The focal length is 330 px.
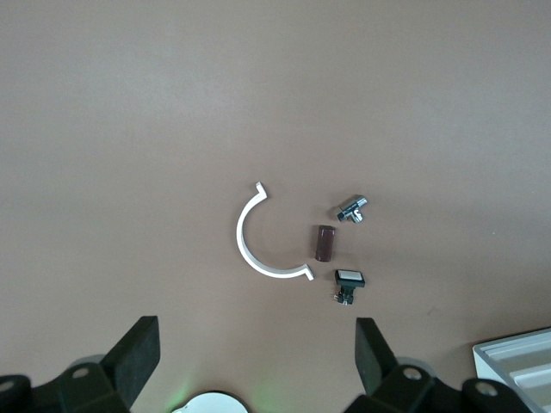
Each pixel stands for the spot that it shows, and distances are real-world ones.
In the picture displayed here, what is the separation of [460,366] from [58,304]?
807 mm

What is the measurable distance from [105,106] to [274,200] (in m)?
0.331

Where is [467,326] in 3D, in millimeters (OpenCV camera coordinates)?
(368, 227, 645)

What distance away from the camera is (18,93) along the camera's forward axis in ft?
1.848

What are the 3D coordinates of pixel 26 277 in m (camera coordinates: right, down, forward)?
(-0.484, 0.129, 0.635)

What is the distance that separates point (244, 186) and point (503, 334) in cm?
58.0

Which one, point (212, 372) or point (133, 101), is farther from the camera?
point (212, 372)

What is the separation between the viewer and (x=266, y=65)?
21.60 inches

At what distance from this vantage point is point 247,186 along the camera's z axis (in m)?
0.592

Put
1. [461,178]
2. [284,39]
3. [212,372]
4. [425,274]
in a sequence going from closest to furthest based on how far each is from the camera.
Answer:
[284,39] → [461,178] → [425,274] → [212,372]

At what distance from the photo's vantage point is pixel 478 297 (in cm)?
63.2

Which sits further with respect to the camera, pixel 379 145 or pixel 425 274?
pixel 425 274

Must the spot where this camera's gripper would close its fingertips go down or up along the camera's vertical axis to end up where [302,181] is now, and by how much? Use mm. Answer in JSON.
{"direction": "up", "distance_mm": 112}

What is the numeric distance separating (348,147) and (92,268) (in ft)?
1.723

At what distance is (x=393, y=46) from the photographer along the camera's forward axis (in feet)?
1.769

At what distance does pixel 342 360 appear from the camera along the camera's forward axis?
2.183ft

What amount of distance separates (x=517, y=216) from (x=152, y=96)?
2.222 feet

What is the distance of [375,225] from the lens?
0.604m

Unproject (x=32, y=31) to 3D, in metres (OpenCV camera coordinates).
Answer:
(-0.402, -0.293, 0.542)

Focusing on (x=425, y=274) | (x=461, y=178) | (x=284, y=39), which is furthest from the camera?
(x=425, y=274)

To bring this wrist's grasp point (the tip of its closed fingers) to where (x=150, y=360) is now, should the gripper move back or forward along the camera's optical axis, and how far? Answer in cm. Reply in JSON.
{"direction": "back", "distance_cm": 2.2}

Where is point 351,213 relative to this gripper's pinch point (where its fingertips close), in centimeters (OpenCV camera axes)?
(13.8, -5.6, 41.7)

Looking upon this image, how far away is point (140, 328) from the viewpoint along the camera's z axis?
0.137 meters

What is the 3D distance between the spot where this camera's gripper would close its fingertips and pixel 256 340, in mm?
532

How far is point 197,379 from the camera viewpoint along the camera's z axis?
0.679 meters

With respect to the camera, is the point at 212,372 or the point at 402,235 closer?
the point at 402,235

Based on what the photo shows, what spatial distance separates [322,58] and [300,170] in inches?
7.36
